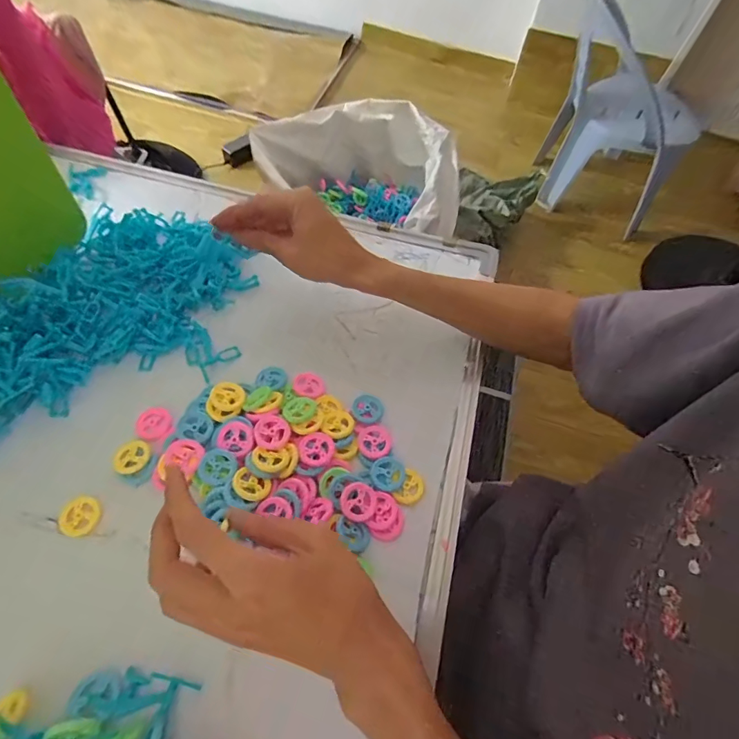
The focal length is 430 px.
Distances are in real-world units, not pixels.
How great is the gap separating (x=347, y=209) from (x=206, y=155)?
3.501 feet

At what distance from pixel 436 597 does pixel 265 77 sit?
68.68 inches

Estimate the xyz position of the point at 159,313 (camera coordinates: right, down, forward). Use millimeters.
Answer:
(-207, -55, 428)

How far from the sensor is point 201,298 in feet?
1.488

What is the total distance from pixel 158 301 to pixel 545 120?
63.80 inches

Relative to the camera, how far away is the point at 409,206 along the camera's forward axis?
771 mm

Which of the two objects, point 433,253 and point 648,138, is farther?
point 648,138

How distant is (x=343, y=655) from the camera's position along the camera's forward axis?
0.718 feet

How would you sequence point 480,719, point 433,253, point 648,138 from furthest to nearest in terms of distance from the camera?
point 648,138 > point 433,253 > point 480,719

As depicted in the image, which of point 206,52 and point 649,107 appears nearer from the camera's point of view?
point 649,107

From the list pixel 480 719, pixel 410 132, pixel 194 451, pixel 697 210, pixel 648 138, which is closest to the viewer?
pixel 480 719

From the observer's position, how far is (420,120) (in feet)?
2.355

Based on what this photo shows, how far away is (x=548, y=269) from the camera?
120.8 cm

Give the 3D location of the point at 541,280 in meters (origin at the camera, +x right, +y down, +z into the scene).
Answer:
(0.478, -0.246, 1.205)

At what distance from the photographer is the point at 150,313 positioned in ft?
1.405

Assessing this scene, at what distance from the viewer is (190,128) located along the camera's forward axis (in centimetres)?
148.5

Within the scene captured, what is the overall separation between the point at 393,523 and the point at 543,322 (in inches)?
8.43

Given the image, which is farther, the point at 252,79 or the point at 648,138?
the point at 252,79

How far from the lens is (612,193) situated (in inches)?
53.47

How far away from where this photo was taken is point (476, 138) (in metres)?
1.643

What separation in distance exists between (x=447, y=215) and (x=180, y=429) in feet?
1.618

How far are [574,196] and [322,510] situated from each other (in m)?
1.352

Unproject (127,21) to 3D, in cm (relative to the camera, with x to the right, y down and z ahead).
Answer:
(-92.4, -132.7, 165.8)
